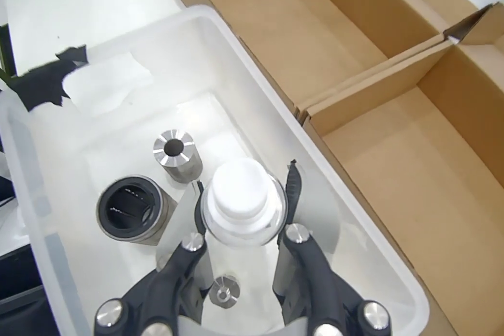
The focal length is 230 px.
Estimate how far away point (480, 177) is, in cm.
26.4
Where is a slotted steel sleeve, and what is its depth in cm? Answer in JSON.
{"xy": [176, 154], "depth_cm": 21.8}
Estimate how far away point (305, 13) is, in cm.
33.3
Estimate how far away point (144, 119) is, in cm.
27.3
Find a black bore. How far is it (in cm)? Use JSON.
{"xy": [132, 212], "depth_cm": 21.0}
